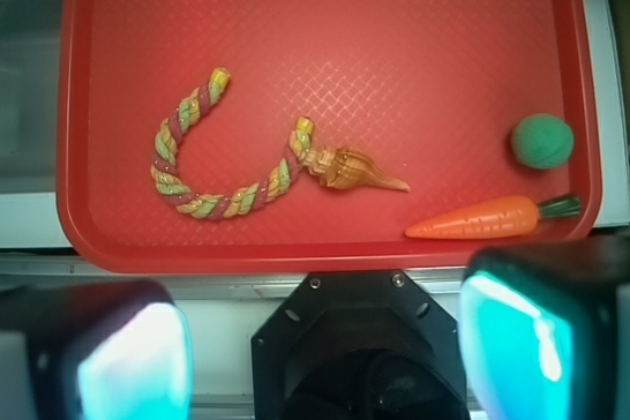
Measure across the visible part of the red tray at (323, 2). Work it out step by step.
Real size ~ 42.5 cm
Opposite edges: (60, 80), (592, 80)
Size in the image = 592 - 60 = 532 px
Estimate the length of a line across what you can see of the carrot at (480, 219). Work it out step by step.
Real size ~ 13.3 cm
Opposite edges: (407, 229), (580, 207)
Size in the image = sqrt((580 - 407)**2 + (229 - 207)**2) = 174 px
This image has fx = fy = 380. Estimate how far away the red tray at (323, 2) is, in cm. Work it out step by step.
Depth = focal length * real size / size in the image = 380 * 42.5 / 532 = 30.4 cm
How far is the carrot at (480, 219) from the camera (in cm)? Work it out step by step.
Depth = focal length * real size / size in the image = 380 * 13.3 / 174 = 29.0 cm
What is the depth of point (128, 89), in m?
0.31
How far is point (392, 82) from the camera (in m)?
0.31
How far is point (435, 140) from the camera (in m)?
0.30
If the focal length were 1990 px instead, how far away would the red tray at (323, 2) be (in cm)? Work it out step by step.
Depth = focal length * real size / size in the image = 1990 * 42.5 / 532 = 159.0 cm
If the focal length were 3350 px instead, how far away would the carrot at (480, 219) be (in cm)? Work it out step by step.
Depth = focal length * real size / size in the image = 3350 * 13.3 / 174 = 256.1 cm
